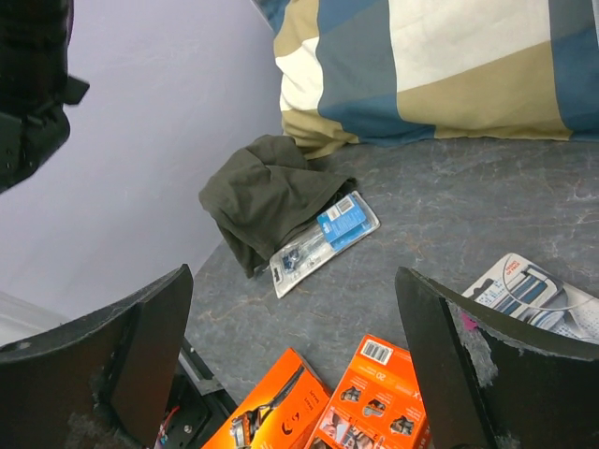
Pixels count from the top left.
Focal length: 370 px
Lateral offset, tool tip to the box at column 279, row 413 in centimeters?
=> 1.9 cm left.
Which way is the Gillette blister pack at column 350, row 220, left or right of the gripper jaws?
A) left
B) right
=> B) right
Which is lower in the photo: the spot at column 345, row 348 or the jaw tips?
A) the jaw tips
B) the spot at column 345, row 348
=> B) the spot at column 345, row 348
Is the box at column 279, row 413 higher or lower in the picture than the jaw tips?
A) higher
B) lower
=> B) lower
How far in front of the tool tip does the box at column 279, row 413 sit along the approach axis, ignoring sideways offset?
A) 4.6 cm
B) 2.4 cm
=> B) 2.4 cm
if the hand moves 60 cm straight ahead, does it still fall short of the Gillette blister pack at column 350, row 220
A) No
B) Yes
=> A) No
